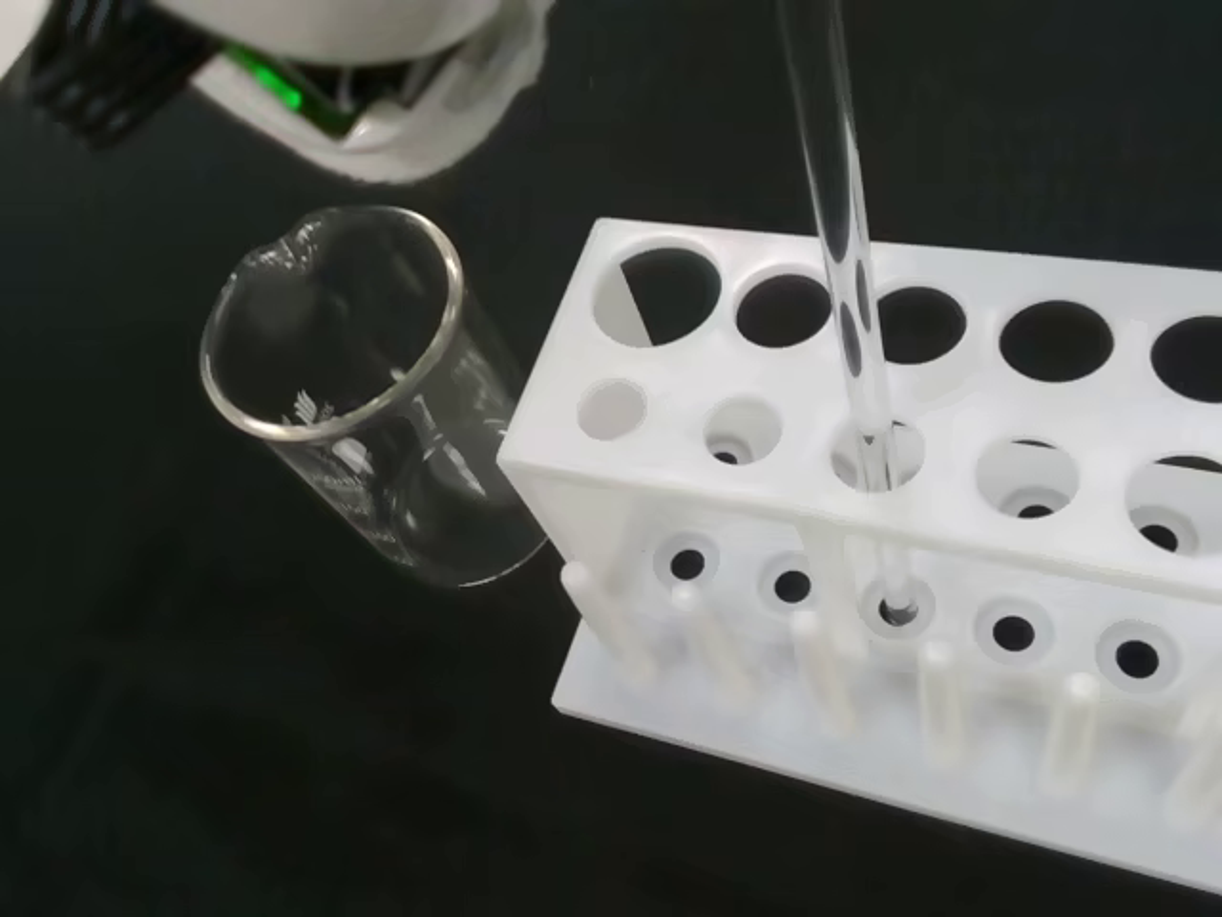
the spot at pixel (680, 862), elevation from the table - 0.0 centimeters
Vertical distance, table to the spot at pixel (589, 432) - 8.7 centimeters
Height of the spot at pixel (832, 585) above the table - 5.5 centimeters
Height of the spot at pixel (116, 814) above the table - 0.0 centimeters
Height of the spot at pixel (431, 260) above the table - 9.1 centimeters
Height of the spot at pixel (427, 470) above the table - 6.2 centimeters
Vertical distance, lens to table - 29.6 centimeters
